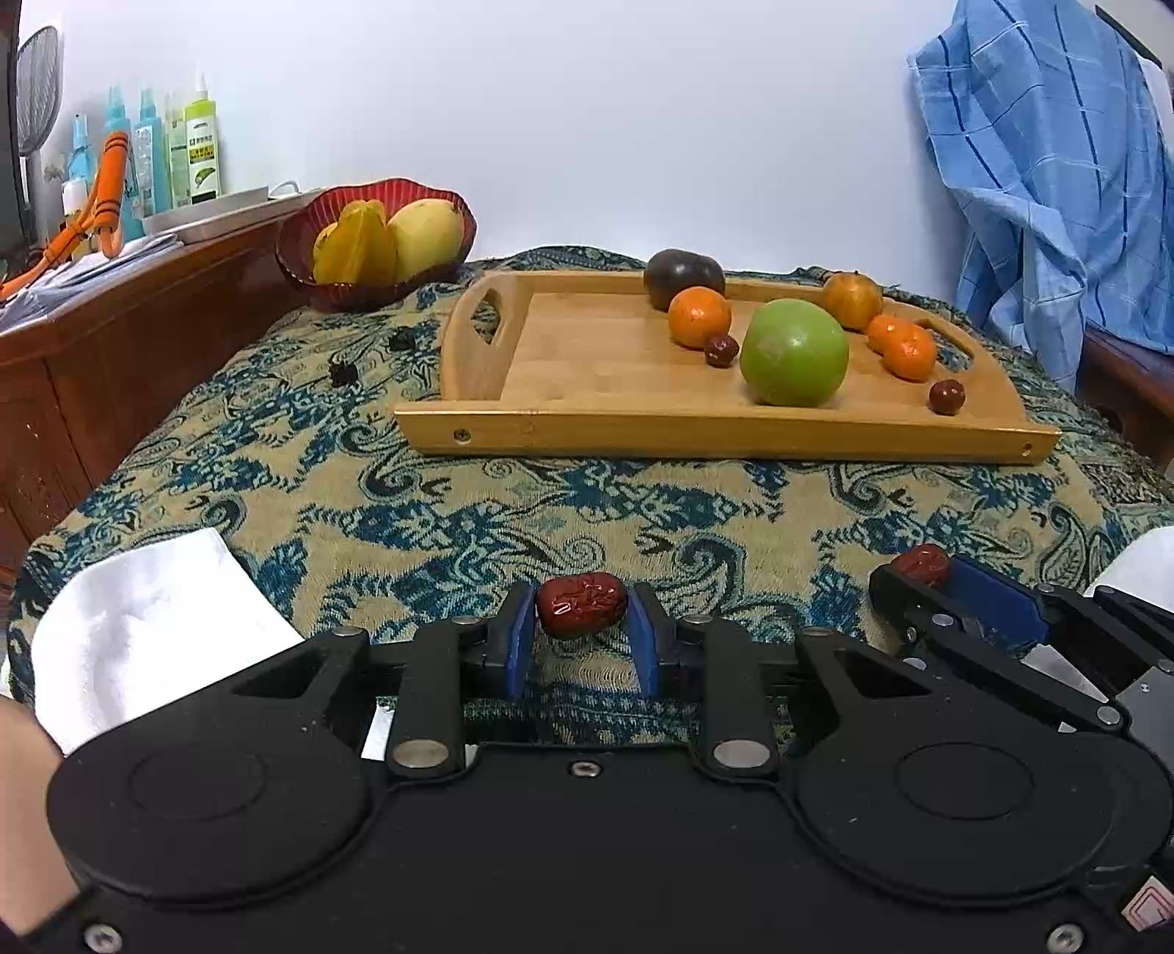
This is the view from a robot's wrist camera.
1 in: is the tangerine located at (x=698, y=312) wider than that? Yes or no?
yes

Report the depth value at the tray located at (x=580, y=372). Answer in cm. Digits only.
31.7

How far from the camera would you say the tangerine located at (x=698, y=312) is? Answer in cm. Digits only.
33.3

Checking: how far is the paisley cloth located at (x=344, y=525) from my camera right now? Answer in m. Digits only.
0.220

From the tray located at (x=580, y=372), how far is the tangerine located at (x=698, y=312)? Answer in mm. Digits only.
87

